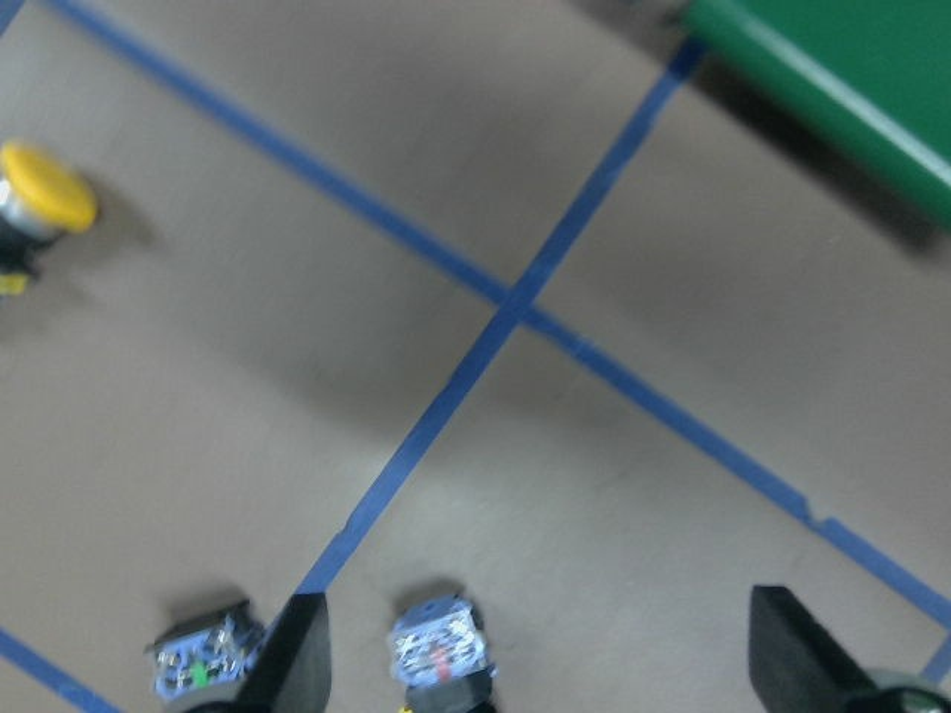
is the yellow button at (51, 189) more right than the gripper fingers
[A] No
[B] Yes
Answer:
A
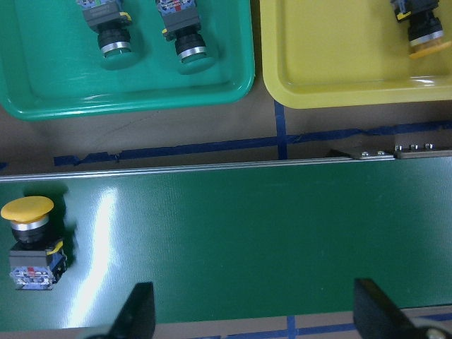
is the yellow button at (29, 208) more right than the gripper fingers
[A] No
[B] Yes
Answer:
A
